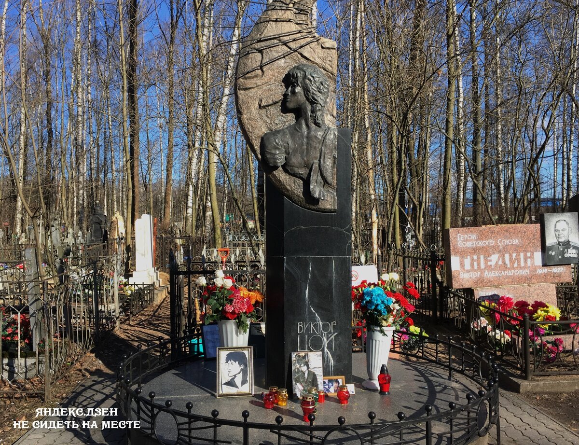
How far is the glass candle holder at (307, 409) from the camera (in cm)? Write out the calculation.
Endpoints: (305, 395), (309, 422)
True size ≈ 21.7 cm
Apparent size = √((309 - 305)² + (422 - 395)²) = 27 px
Focal length ≈ 480 px
Depth = focal length × true size / apparent size = 480 × 21.7 / 27 = 385.8 cm
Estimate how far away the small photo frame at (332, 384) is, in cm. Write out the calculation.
Endpoints: (322, 383), (345, 383)
True size ≈ 20.7 cm
Apparent size = 345 - 322 = 23 px
Depth = focal length × true size / apparent size = 480 × 20.7 / 23 = 432.0 cm
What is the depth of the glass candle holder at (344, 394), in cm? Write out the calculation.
Endpoints: (341, 385), (345, 404)
True size ≈ 17.3 cm
Apparent size = √((345 - 341)² + (404 - 385)²) = 19 px
Depth = focal length × true size / apparent size = 480 × 17.3 / 19 = 437.1 cm
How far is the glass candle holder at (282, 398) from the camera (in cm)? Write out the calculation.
Endpoints: (282, 388), (282, 406)
True size ≈ 16.1 cm
Apparent size = 406 - 388 = 18 px
Depth = focal length × true size / apparent size = 480 × 16.1 / 18 = 429.3 cm
